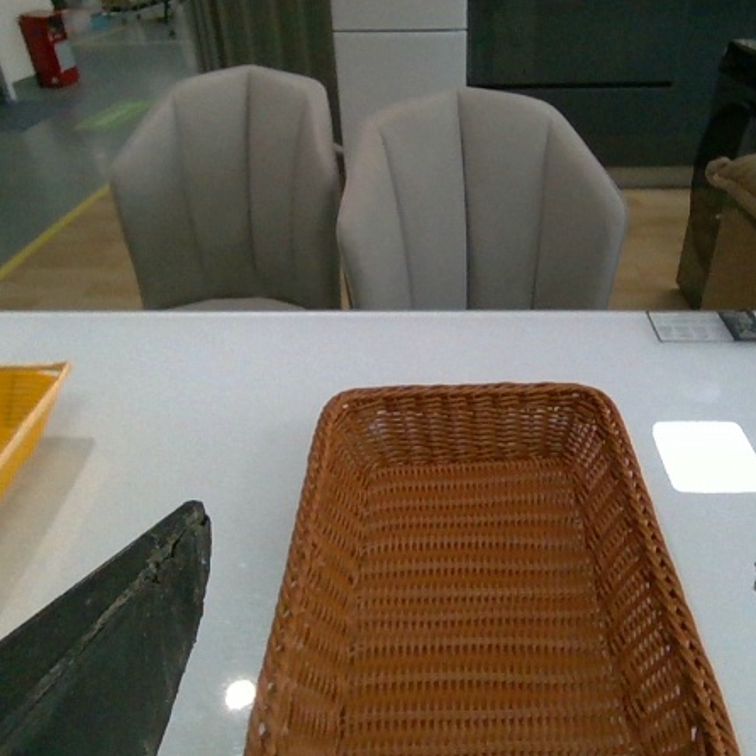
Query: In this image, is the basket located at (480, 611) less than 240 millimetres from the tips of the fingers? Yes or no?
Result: no
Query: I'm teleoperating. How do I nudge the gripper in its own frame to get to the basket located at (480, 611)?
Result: right 24 millimetres / down 306 millimetres / forward 244 millimetres
